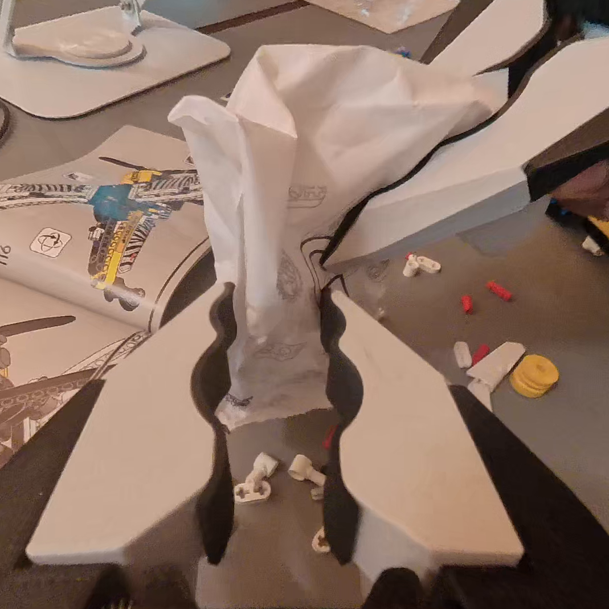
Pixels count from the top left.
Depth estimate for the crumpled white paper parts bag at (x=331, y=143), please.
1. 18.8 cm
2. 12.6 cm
2
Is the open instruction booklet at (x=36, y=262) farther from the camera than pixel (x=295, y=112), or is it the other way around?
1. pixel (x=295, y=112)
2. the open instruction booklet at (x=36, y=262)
2
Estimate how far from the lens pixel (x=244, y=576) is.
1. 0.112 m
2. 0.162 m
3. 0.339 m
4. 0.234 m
2
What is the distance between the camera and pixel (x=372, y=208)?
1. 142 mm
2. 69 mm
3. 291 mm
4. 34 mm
1
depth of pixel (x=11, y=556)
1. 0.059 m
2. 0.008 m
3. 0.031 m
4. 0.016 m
1
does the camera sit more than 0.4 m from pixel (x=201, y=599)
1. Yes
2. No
2
